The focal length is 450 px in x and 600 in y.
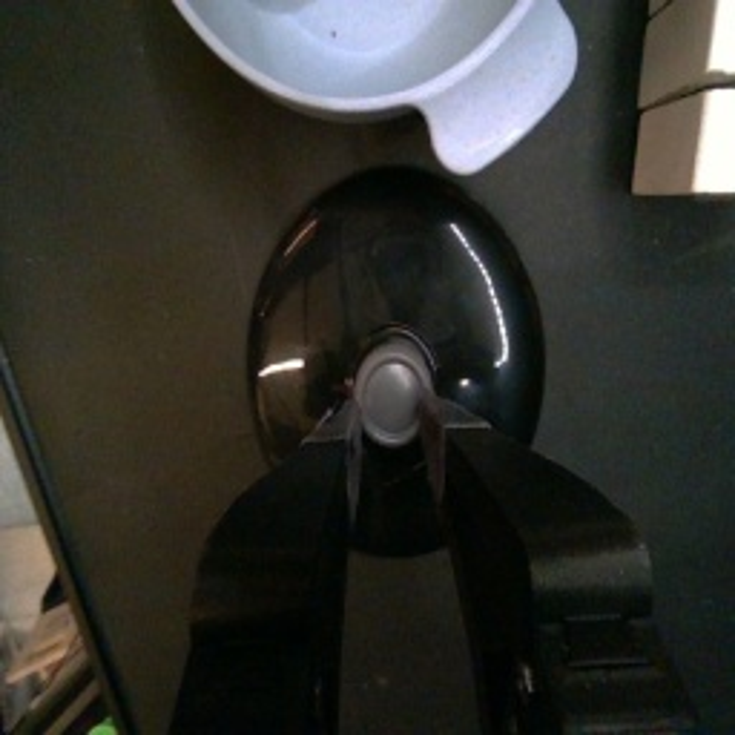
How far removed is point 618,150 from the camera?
17.0 cm

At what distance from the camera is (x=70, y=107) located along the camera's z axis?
0.598ft

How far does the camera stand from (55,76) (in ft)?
0.593

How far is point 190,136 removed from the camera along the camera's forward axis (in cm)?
18.2

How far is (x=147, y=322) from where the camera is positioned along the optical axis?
0.638 ft

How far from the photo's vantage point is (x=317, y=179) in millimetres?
183

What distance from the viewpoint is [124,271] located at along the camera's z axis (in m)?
0.191

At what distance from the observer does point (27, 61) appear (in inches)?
7.09
